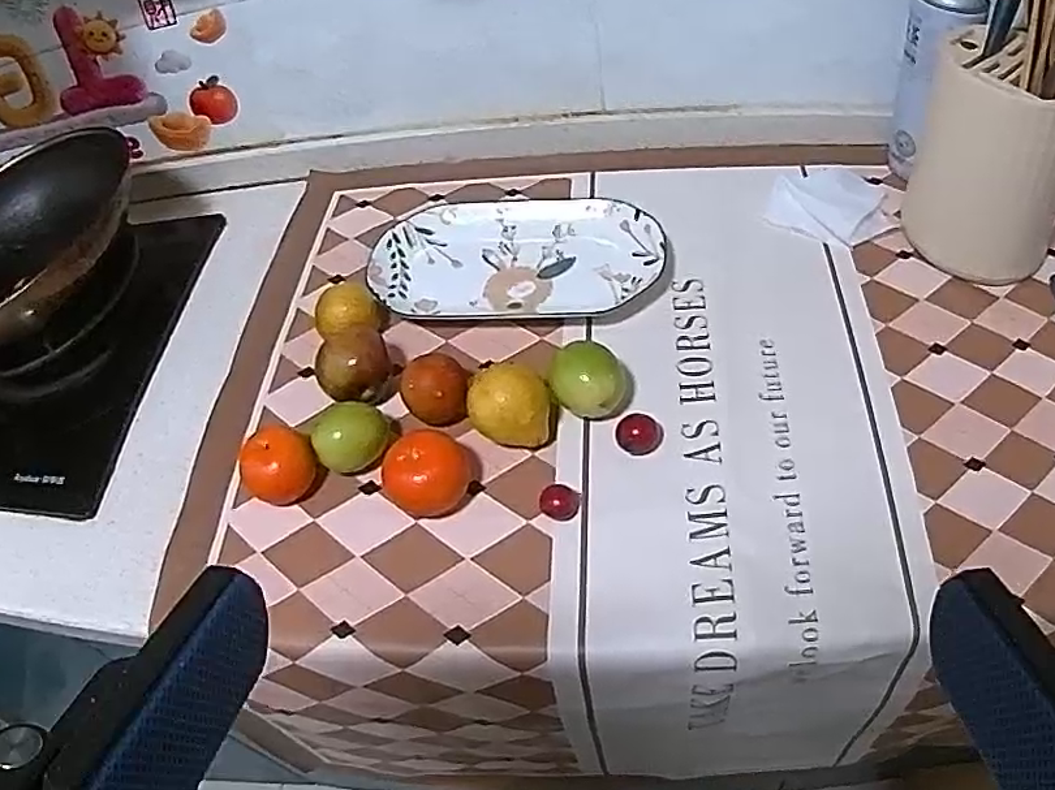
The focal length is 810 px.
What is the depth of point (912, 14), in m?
0.706
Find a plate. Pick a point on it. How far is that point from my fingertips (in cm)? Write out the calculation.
Where the fingertips would meet: pixel (602, 566), depth ≈ 12.9 cm
Plate: pixel (482, 255), depth ≈ 76.5 cm
Forward = object depth - fingertip depth = 76.5 - 12.9 = 63.6 cm
Right of the fingertips ≈ -10.9 cm
Down from the fingertips ≈ -12.1 cm
Total distance = √(forward² + right² + down²) = √(63.6² + (-10.9)² + (-12.1)²) = 65.7 cm
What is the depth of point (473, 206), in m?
0.785
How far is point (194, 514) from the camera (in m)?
0.591
